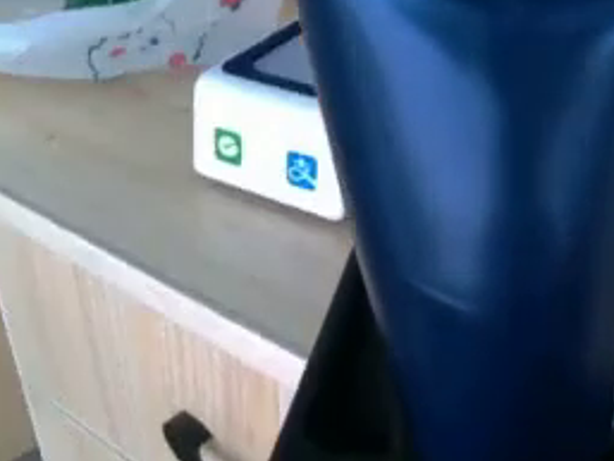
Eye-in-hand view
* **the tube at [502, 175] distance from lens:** 54mm
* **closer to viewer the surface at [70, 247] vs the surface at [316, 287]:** the surface at [316, 287]
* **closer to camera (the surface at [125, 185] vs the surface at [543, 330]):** the surface at [543, 330]
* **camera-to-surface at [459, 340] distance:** 64mm
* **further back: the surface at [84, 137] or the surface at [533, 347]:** the surface at [84, 137]
